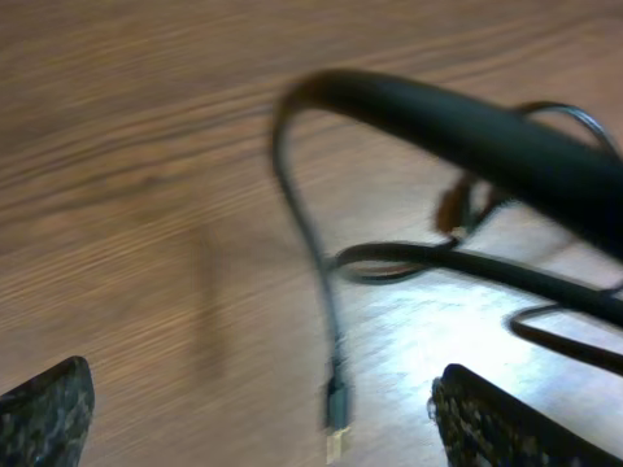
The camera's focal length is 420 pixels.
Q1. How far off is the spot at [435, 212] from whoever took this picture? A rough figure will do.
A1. 270 mm

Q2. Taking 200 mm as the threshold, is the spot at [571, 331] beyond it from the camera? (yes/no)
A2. Yes

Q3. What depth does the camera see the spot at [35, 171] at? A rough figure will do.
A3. 190 mm

